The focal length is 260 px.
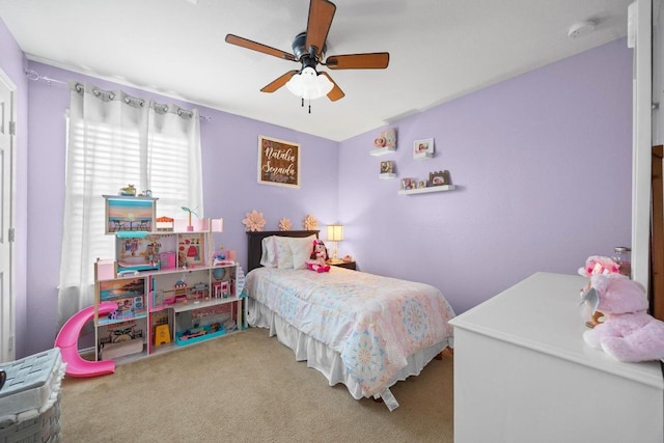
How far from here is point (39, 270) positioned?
239 cm

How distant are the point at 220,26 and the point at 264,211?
2.26 meters

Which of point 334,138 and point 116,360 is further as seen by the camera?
point 334,138

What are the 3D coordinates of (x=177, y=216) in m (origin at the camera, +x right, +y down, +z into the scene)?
(-1.81, -0.06, 3.07)

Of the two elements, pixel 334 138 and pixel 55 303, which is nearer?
pixel 55 303

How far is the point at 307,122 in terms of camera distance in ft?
12.6

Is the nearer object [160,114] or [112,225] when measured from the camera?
[112,225]

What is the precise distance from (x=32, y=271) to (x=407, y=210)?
13.0ft

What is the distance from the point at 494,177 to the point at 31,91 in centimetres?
450

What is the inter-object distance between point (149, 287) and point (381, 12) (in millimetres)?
3099

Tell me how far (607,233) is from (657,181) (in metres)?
1.75

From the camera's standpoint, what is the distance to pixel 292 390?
6.60 feet

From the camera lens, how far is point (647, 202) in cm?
87

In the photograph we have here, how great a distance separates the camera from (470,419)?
33.7 inches

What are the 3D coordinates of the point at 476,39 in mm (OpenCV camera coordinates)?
(1151, -1444, 2076)

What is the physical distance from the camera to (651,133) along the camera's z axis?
2.86ft

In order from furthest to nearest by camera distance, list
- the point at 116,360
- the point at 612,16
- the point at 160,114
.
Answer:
the point at 160,114 > the point at 116,360 > the point at 612,16

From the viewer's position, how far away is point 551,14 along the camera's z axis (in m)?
1.82

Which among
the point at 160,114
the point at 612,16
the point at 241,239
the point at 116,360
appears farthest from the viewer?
the point at 241,239

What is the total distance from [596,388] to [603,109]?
2546 mm

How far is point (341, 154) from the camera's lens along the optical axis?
4.64 metres

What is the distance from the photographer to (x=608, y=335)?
2.24 ft

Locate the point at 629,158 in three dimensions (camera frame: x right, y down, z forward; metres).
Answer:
(2.31, -0.49, 2.03)
